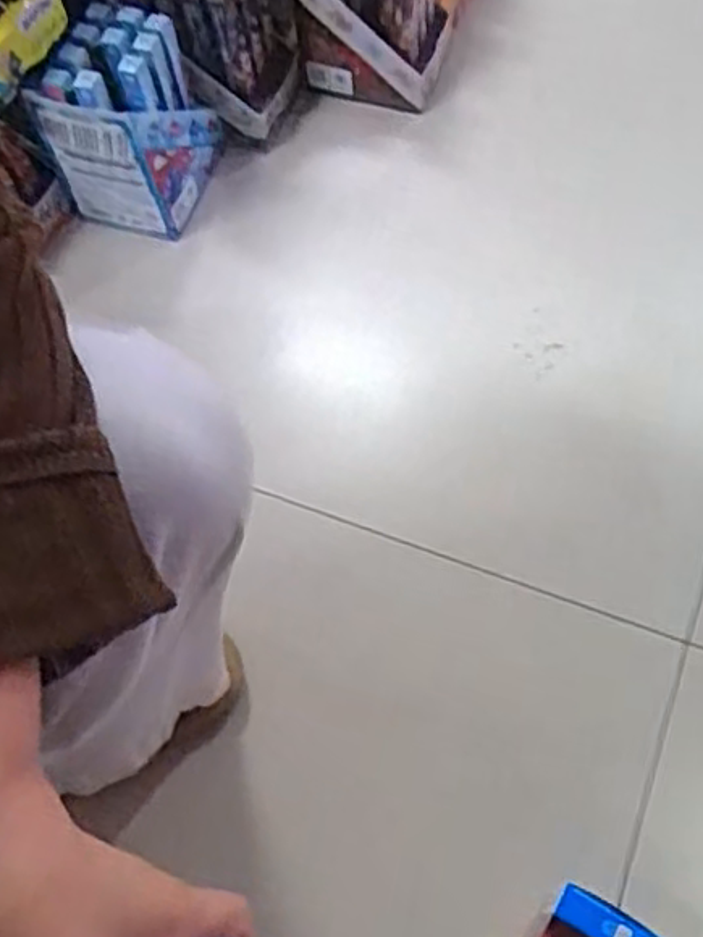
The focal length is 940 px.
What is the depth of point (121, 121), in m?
0.841
